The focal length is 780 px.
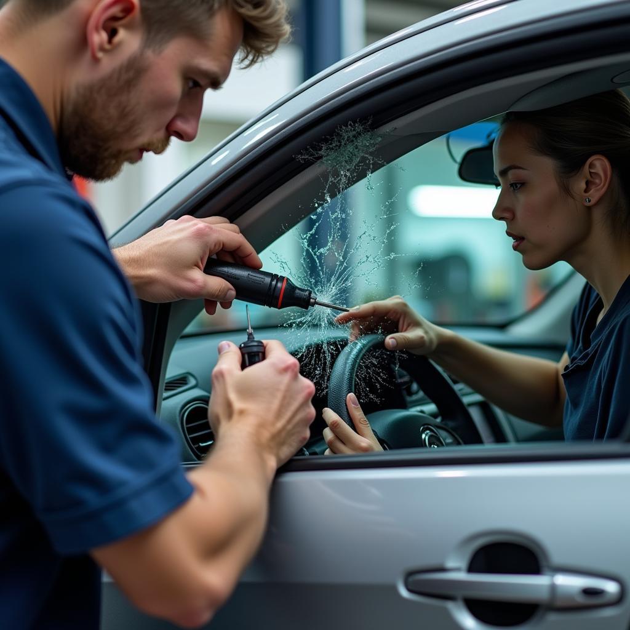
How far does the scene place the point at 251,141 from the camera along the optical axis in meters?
1.38

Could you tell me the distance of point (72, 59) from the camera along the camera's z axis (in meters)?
1.06

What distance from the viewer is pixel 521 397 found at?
2.26 meters

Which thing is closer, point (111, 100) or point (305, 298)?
point (111, 100)

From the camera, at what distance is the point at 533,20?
1170 millimetres

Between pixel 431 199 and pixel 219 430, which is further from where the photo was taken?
pixel 431 199

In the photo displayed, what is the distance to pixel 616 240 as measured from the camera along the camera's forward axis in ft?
5.84

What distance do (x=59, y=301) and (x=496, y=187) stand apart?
1.11 metres

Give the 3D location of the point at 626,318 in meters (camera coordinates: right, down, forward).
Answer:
(0.65, 0.01, 1.62)

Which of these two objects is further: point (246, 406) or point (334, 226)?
point (334, 226)

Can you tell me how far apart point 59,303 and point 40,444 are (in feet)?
0.51

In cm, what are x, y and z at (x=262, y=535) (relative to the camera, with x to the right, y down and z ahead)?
(-7, 30, 107)

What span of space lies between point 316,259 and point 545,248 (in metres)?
0.59

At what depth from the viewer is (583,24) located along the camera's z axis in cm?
114

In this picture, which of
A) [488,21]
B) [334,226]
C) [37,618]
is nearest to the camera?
[37,618]

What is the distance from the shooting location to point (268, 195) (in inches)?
55.8

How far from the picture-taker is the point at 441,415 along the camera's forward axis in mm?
2051

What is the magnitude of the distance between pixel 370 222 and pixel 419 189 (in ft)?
1.23

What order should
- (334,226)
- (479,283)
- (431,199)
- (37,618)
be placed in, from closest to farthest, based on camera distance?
(37,618), (334,226), (431,199), (479,283)

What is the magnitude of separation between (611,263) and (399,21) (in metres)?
9.21

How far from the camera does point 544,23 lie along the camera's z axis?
1.16 metres

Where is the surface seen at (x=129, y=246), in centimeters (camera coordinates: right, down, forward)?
(-34, -13, 143)

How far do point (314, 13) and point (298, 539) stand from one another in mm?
5718
